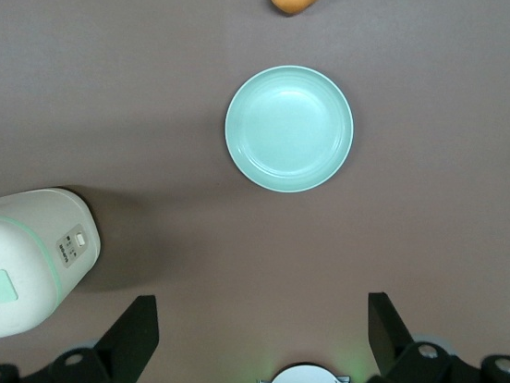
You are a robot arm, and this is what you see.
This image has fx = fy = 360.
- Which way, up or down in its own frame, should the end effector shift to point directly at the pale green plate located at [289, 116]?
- up
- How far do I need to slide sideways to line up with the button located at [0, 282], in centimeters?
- left: 34.4 centimeters
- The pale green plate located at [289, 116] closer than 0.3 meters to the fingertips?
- no
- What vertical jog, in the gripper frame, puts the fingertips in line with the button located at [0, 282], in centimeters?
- down: 12.2 centimeters
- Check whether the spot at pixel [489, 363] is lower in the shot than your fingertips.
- yes
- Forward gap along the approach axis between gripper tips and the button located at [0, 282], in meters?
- 0.261 meters
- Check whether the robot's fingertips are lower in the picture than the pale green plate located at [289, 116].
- yes
